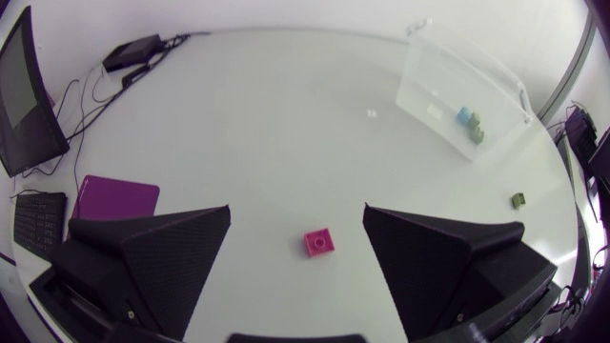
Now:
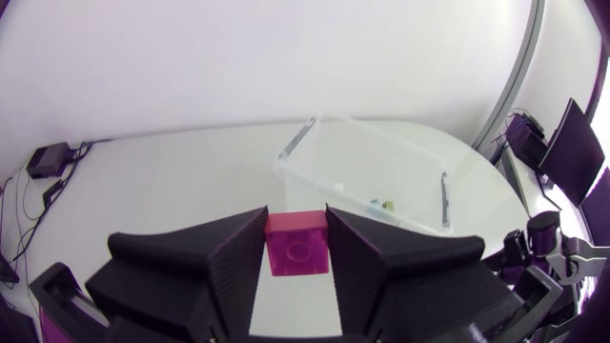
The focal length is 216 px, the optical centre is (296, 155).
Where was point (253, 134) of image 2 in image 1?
[358, 42]
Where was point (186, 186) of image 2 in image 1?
[299, 64]
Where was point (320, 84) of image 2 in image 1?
[418, 14]
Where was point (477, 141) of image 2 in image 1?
[540, 112]
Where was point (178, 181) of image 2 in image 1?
[291, 61]
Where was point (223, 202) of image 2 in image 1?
[337, 79]
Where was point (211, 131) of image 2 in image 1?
[318, 34]
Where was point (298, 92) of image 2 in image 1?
[399, 17]
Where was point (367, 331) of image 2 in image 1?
on the gripper
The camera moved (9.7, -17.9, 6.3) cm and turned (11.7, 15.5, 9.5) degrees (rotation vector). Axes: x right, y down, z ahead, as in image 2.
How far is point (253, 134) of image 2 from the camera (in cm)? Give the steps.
Same point in image 1: (358, 42)
Lens distortion: too large to triangulate
Estimated depth ≈ 61.7 cm
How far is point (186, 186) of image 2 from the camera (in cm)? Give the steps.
Same point in image 1: (299, 64)
Lens distortion: too large to triangulate
Estimated depth ≈ 45.5 cm
